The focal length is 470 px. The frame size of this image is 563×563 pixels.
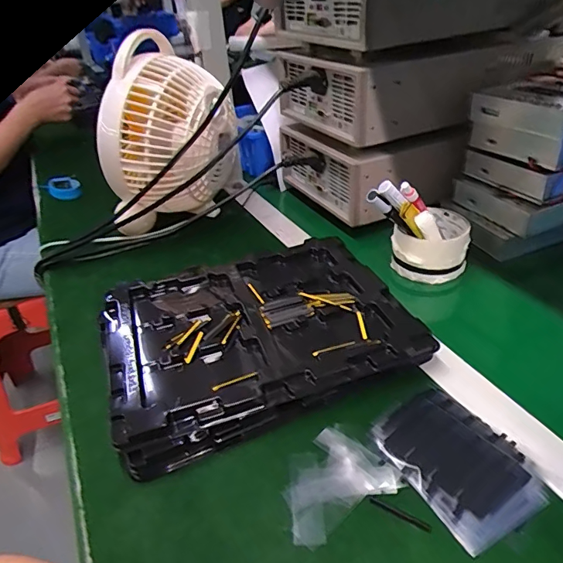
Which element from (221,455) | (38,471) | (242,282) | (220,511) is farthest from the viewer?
(38,471)

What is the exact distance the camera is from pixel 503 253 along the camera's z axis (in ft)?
1.831

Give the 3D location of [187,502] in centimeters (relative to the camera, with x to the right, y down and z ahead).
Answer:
(-6.6, 15.6, 32.9)

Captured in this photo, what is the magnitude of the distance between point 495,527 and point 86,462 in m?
0.297

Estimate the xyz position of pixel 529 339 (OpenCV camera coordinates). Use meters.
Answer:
(0.336, 0.079, 0.632)

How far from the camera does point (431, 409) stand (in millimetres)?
375

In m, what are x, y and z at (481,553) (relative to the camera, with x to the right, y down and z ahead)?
(0.124, 0.169, 0.289)

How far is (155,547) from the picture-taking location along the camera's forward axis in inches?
11.92

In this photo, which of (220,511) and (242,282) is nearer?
(220,511)

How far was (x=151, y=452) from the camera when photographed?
342 millimetres

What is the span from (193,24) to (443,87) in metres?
0.360

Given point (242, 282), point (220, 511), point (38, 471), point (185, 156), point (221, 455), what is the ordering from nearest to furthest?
point (220, 511) < point (221, 455) < point (242, 282) < point (185, 156) < point (38, 471)

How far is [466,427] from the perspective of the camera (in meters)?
0.356

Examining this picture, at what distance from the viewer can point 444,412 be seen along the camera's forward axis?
0.371 m

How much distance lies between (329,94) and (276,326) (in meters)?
0.327

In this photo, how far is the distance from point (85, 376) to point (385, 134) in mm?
434

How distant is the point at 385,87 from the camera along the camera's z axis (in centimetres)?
53.3

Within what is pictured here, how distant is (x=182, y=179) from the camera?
590 mm

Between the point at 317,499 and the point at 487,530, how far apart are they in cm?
11.0

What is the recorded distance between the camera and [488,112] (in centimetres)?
54.2

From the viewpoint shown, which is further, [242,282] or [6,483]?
[6,483]

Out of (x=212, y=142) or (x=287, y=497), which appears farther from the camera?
(x=212, y=142)

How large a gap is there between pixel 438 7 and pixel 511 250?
28.8 centimetres
